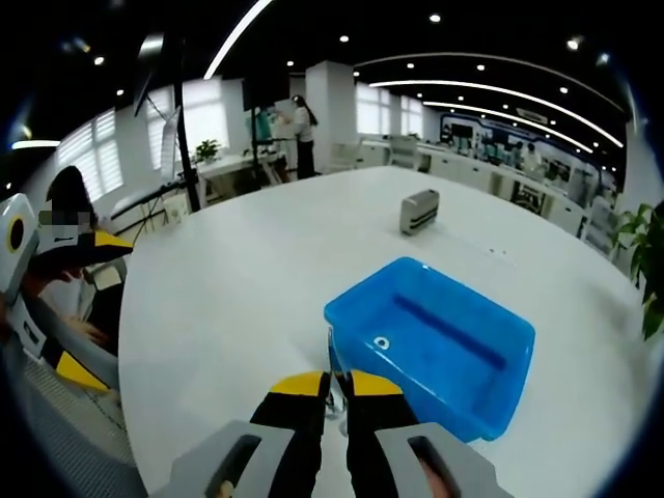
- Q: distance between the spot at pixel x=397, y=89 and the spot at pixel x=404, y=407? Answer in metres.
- The distance separating the spot at pixel x=397, y=89 and the spot at pixel x=404, y=407 is roughly 6.827 metres.
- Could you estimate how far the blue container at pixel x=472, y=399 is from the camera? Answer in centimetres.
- From where the picture was taken, the blue container at pixel x=472, y=399 is about 13.9 centimetres away.
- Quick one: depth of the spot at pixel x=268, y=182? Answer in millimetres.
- The spot at pixel x=268, y=182 lies at roughly 2167 millimetres from the camera.
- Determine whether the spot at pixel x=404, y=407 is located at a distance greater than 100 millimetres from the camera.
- No
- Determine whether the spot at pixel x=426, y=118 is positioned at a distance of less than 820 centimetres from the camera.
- Yes
